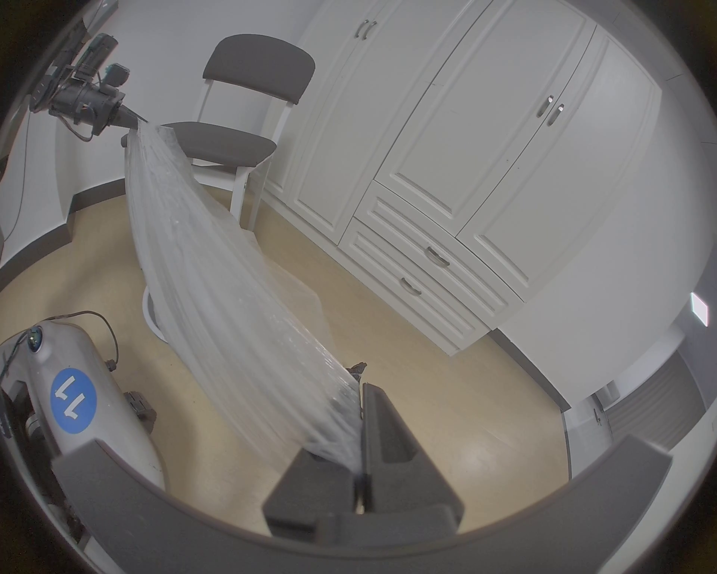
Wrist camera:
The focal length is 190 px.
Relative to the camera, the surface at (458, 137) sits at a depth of 53 cm.
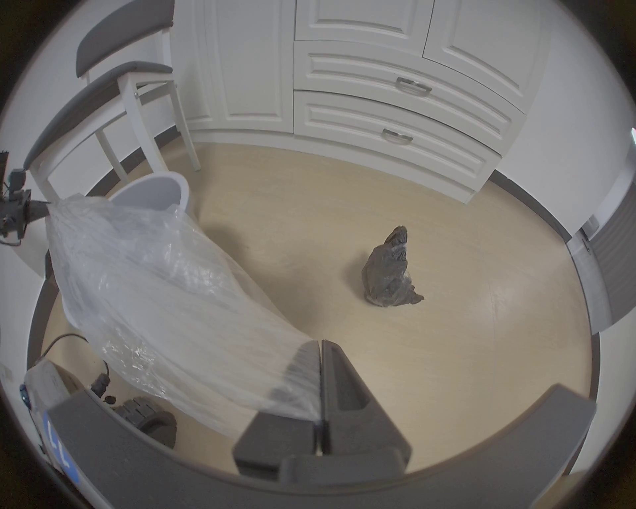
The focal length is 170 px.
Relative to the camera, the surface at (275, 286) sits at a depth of 36 cm.
